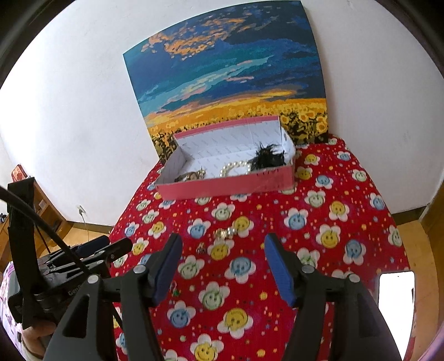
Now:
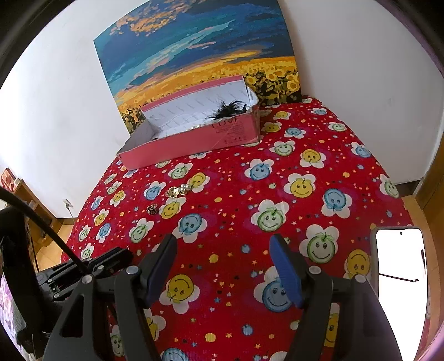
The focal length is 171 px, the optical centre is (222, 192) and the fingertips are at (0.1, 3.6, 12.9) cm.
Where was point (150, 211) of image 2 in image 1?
[200, 251]
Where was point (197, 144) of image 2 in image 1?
[238, 187]
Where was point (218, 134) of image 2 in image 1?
[260, 181]
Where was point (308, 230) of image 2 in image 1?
[332, 274]
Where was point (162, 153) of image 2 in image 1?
[202, 190]
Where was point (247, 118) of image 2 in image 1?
[288, 170]
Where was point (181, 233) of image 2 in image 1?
[234, 274]
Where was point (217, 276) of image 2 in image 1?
[266, 309]
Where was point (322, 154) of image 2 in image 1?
[346, 206]
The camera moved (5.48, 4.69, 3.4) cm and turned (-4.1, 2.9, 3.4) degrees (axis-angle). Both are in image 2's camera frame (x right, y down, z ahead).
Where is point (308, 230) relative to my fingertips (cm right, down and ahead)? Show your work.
In image 1: (332, 274)
Lens distortion: too large to triangulate
Depth by eye ≈ 14.1 cm
Right of the camera ≈ 7.9 cm
Down from the camera ≈ 3.5 cm
From the fingertips = (right, down, depth) - fingertips = (7.9, 3.5, 14.1) - (0.1, 3.6, 12.9) = (7.8, -0.1, 1.2) cm
Between the fingers? no
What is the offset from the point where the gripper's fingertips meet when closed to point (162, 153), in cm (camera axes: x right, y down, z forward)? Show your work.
In image 1: (202, 190)
Lens distortion: too large to triangulate
Depth by eye ≈ 28.6 cm
Right of the camera ≈ -10.8 cm
Down from the camera ≈ -7.1 cm
From the fingertips = (right, down, depth) - fingertips = (-10.8, -7.1, 28.6) - (0.1, 3.6, 12.9) = (-10.9, -10.7, 15.7) cm
Between the fingers? no
